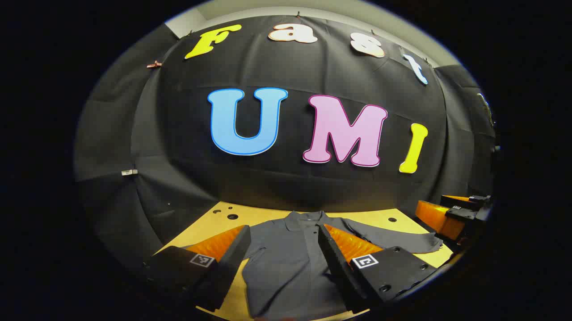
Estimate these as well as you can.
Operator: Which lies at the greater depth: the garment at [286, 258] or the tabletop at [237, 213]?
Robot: tabletop
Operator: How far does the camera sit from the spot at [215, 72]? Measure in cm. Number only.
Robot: 47.6
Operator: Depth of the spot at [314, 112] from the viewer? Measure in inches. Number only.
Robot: 20.4
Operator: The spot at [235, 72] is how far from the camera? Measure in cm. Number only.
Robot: 47.8
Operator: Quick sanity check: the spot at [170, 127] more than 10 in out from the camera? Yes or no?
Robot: yes
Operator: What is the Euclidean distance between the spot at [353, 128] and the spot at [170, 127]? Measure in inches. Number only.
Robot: 35.1
